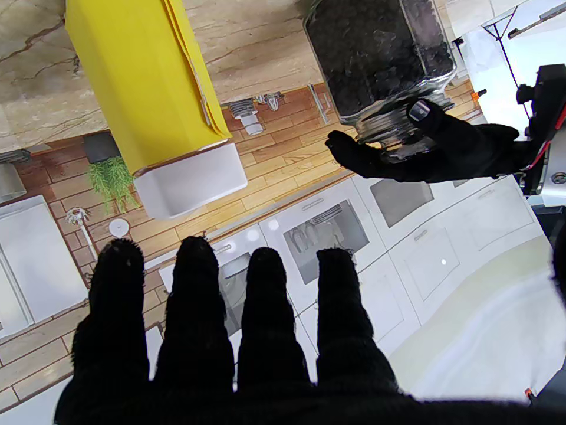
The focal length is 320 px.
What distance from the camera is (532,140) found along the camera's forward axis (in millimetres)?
303

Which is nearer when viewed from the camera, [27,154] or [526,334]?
[27,154]

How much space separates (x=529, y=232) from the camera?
1163mm

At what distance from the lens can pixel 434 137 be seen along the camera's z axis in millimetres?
288

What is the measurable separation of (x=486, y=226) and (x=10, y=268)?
4.016 feet

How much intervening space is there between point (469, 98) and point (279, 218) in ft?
2.717

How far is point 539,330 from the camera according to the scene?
1116mm

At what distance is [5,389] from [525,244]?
4.624 feet

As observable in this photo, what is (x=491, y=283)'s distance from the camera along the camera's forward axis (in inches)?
41.09

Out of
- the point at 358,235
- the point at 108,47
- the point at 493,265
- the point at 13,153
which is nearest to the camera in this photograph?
the point at 108,47

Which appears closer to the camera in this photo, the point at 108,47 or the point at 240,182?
the point at 108,47

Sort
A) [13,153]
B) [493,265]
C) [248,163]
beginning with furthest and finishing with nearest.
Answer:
[493,265] → [248,163] → [13,153]

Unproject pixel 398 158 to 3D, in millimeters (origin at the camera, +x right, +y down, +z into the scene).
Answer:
(113, -54, 332)

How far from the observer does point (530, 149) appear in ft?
0.995

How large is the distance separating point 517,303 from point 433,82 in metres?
1.085

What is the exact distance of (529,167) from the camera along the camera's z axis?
1.024 feet

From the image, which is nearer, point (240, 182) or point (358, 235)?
point (240, 182)

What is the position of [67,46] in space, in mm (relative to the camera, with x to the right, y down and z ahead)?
(-154, -119, 215)

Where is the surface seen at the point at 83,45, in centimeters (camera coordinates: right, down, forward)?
(-11.8, -9.8, 17.8)

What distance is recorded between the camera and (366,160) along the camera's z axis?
0.337 m

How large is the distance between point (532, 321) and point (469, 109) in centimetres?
71.4

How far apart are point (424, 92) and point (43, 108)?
0.353m

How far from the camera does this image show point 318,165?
2.635 feet
